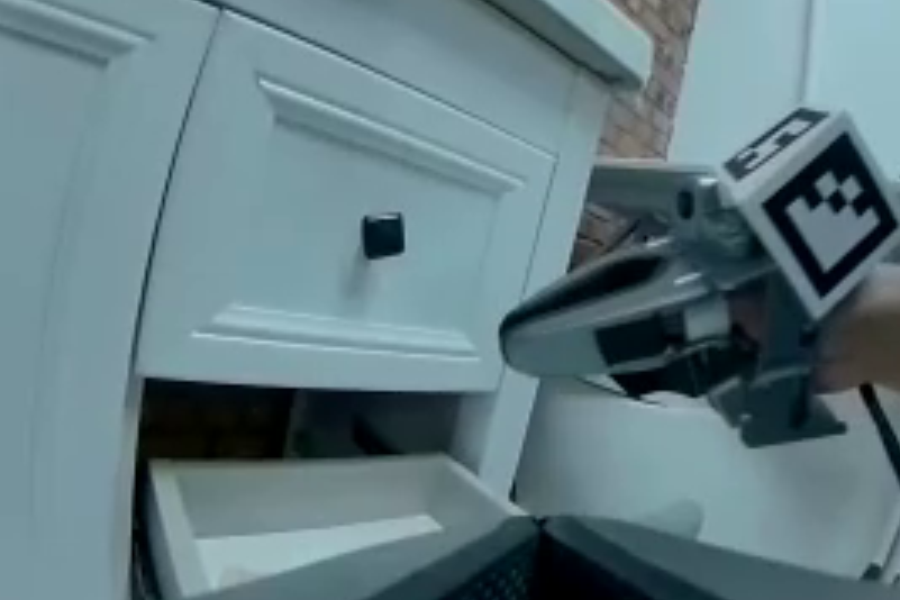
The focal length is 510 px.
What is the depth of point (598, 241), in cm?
113.3
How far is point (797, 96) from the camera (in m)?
1.11
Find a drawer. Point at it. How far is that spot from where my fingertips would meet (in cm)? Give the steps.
Where the fingertips would meet: pixel (547, 485), depth ≈ 11.0 cm
Drawer: pixel (261, 284), depth ≈ 30.8 cm
Forward = object depth - fingertip depth = 30.8 - 11.0 = 19.8 cm
Right of the fingertips ≈ -17.0 cm
Down from the fingertips ≈ -3.2 cm
Total distance = √(forward² + right² + down²) = √(19.8² + (-17.0)² + (-3.2)²) = 26.3 cm
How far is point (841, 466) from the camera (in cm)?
56.0
